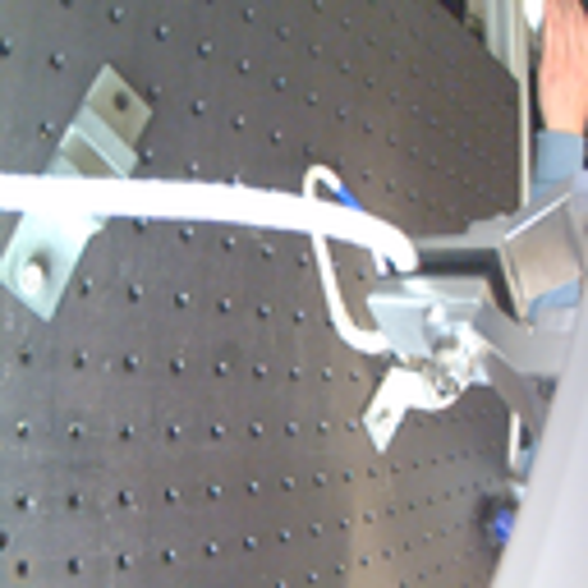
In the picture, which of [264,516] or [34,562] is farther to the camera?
[264,516]

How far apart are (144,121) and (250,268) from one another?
82 mm

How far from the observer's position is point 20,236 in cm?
18.5

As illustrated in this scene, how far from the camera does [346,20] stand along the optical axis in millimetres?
306

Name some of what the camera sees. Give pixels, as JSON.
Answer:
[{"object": "cable", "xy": [218, 209]}]

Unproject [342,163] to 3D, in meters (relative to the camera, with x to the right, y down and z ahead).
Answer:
(0.033, -0.062, 0.302)

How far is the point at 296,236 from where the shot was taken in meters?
0.279

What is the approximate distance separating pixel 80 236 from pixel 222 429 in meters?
0.106

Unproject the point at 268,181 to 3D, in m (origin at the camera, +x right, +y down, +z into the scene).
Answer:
(-0.012, -0.047, 0.267)

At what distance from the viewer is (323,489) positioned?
29.4cm

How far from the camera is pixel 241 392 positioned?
0.843 ft

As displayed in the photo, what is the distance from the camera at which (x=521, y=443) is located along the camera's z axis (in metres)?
0.491

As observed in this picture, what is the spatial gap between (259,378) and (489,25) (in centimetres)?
46.3

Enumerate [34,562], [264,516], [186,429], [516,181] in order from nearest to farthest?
[34,562] → [186,429] → [264,516] → [516,181]

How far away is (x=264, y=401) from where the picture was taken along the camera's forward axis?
266 millimetres

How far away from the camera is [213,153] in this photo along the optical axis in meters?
0.245

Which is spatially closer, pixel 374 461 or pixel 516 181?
pixel 374 461

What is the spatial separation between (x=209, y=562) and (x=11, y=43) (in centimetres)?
21.7
